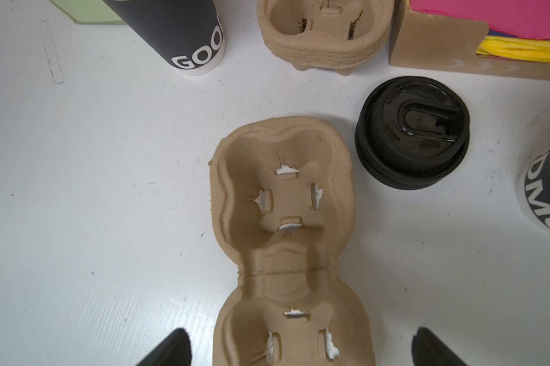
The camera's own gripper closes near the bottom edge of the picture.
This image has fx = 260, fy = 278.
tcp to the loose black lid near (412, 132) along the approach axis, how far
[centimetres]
13.8 centimetres
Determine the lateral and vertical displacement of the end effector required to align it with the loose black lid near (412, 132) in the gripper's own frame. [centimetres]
right: 8.9 centimetres and up: 4.3 centimetres
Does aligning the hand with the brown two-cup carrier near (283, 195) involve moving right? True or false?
false
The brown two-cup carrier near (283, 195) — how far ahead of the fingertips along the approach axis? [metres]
0.147 metres
